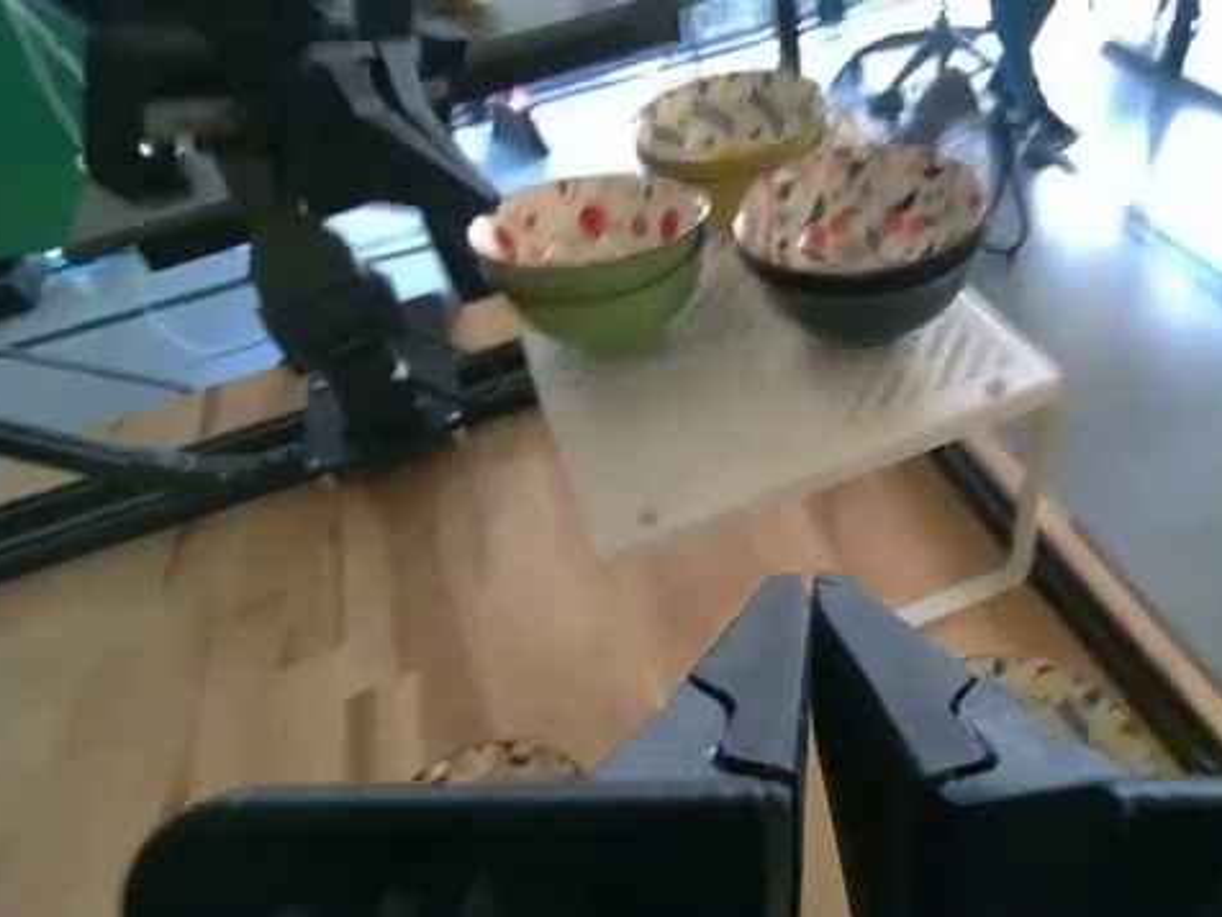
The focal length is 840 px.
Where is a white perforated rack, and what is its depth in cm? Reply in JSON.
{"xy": [709, 427], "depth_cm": 39.7}
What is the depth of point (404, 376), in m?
0.634
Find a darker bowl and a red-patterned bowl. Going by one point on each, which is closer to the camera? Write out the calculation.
Darker bowl: at (869, 319), depth: about 37.4 cm
Red-patterned bowl: at (584, 235), depth: about 46.6 cm
Comparison: 37.4 < 46.6
Closer: darker bowl
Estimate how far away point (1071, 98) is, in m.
2.811
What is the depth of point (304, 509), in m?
0.631
